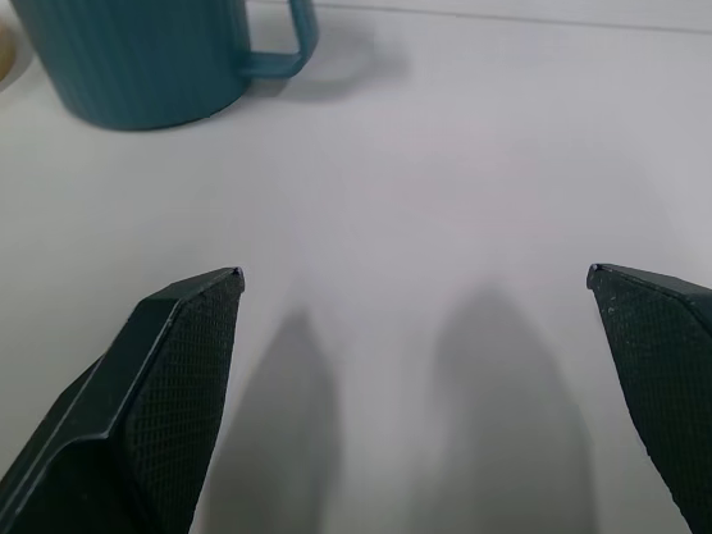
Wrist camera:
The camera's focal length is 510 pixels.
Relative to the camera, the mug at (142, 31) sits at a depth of 15.9 centimetres.
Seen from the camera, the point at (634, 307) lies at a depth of 8.5 centimetres.
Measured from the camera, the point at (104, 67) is 16.7 centimetres away.
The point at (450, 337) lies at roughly 12.3 centimetres from the camera.
